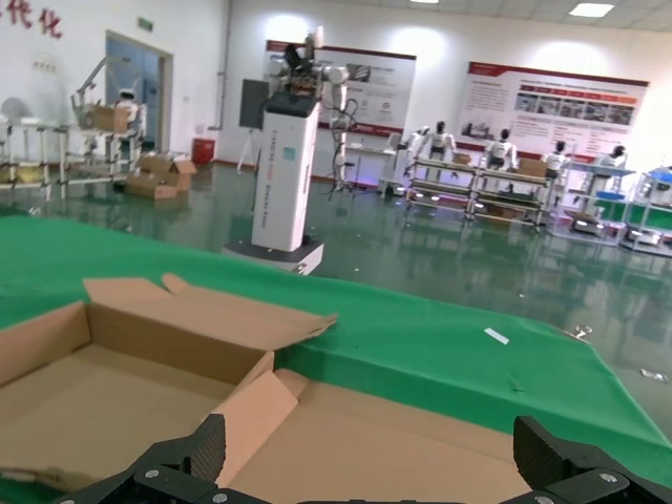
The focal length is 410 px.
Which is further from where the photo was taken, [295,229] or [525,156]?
[525,156]

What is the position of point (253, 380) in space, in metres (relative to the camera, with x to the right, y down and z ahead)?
(-0.082, 0.122, 0.396)

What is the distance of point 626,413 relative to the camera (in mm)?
503

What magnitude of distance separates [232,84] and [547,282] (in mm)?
5699

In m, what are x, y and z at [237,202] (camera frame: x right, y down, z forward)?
(-1.221, -0.637, 5.006)

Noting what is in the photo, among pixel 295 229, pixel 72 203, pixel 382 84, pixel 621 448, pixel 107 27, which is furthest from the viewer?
pixel 382 84

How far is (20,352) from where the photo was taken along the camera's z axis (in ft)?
1.372

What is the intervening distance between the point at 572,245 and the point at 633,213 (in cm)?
92.3

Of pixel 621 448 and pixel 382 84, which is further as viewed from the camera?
pixel 382 84

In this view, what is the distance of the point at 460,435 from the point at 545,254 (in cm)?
465.4

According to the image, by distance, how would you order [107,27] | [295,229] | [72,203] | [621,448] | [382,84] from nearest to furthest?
[621,448] → [295,229] → [72,203] → [107,27] → [382,84]

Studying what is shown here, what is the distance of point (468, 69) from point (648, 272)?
367.5 cm

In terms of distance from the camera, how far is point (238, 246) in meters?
2.616

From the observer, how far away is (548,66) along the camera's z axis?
19.302ft

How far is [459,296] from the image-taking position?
307.8cm

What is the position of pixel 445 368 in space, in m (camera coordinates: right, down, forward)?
(0.143, 0.151, 0.548)

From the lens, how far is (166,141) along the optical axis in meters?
6.245

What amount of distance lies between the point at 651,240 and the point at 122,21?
24.351 ft

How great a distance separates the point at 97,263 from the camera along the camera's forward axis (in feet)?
2.441

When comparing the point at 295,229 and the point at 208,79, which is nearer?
the point at 295,229

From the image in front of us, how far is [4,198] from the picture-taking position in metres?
3.946

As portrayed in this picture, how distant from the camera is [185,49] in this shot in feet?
20.189

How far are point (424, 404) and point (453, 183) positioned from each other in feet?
19.518
